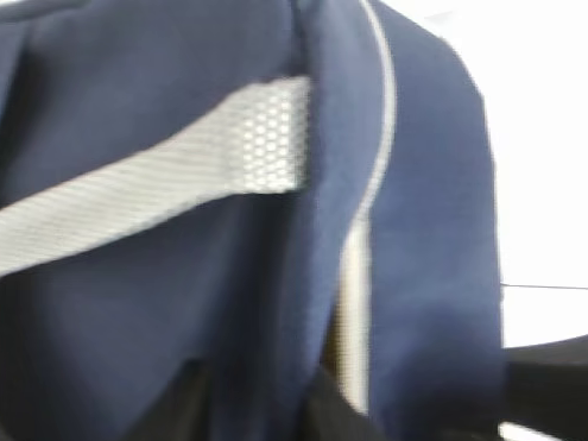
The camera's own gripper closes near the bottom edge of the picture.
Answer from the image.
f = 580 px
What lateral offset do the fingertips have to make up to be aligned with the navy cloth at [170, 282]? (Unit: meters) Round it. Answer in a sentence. The left/right gap between the gripper fingers and the navy cloth at [170, 282] measures 0.02 meters to the left.
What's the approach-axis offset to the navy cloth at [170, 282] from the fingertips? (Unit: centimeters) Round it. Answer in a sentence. The forward distance from the fingertips along the approach axis to the navy cloth at [170, 282] is 2 centimeters.
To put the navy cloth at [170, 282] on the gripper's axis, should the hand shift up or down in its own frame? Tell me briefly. It's up in the gripper's frame.
